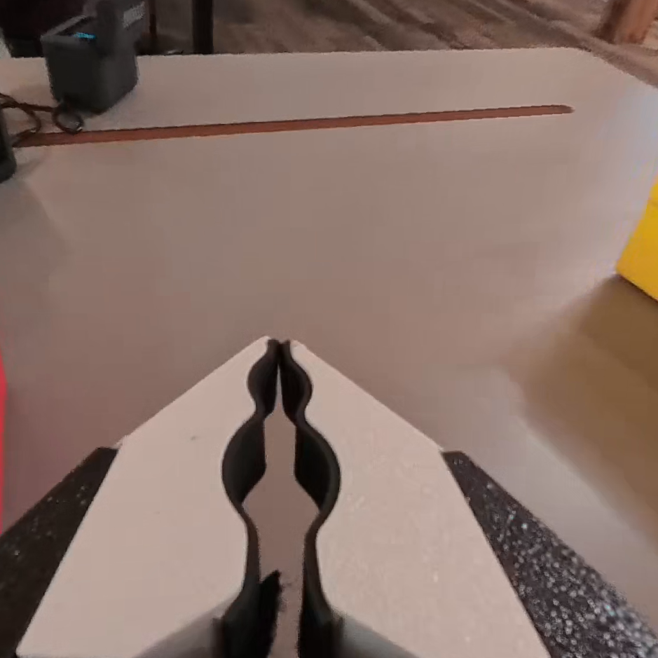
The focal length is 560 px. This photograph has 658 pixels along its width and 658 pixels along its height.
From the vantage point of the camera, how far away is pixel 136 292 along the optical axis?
31.0 cm

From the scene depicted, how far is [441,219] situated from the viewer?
1.373ft

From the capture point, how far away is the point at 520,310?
1.156 feet

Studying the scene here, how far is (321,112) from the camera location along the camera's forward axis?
0.53 metres

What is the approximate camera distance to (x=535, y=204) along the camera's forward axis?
45.5 centimetres

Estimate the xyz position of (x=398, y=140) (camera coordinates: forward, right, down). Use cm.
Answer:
(50.9, 5.5, -15.4)

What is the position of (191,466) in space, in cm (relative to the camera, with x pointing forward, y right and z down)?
(8.9, -2.3, 2.3)

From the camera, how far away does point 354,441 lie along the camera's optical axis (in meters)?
0.10

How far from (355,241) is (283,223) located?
49mm

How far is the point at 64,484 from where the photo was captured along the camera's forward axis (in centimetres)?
8.2

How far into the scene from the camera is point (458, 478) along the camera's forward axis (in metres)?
0.09

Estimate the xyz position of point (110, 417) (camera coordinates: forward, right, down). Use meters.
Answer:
(0.243, -0.099, 0.041)

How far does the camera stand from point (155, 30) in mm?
2616
